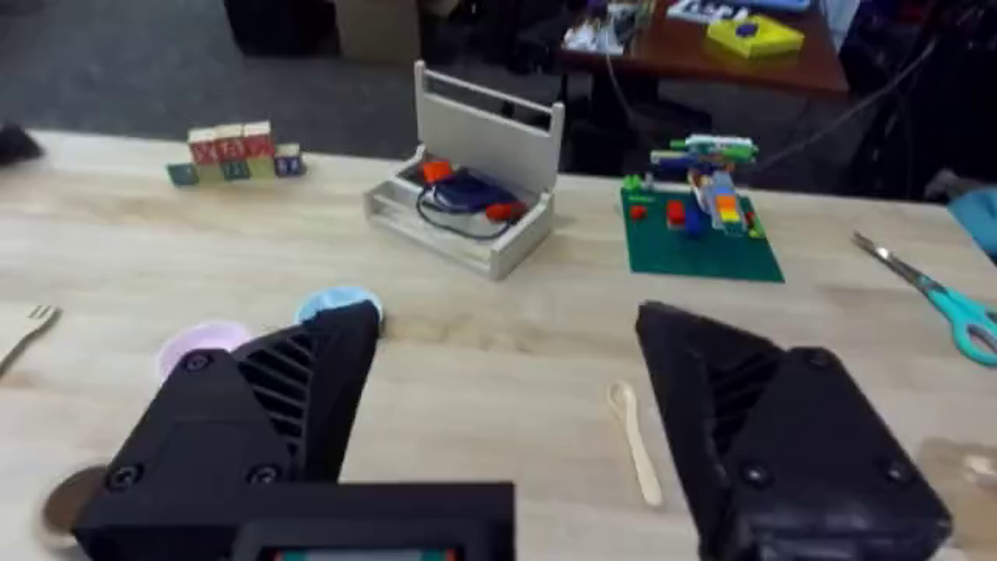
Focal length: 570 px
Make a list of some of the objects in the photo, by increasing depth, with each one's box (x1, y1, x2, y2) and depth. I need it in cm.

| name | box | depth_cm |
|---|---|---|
| brown round object | [39, 464, 107, 549] | 34.6 |
| pink bowl | [156, 321, 254, 380] | 50.6 |
| wooden fork | [0, 304, 61, 372] | 50.7 |
| light blue bowl | [294, 287, 385, 324] | 54.6 |
| white wooden box | [365, 61, 564, 279] | 61.2 |
| green building block baseplate | [622, 189, 785, 282] | 63.9 |
| wooden letter block | [188, 128, 220, 165] | 66.5 |
| wooden letter block | [215, 125, 246, 162] | 67.2 |
| wooden letter block | [243, 122, 276, 159] | 68.0 |
| toy brick model | [167, 122, 305, 187] | 68.4 |
| wooden letter block | [167, 164, 198, 187] | 68.7 |
| wooden letter block | [196, 164, 224, 184] | 69.3 |
| wooden letter block | [221, 161, 251, 181] | 69.8 |
| wooden letter block | [246, 156, 276, 179] | 70.5 |
| wooden letter block | [274, 143, 304, 178] | 70.7 |
| yellow plastic object | [707, 16, 805, 58] | 140.1 |

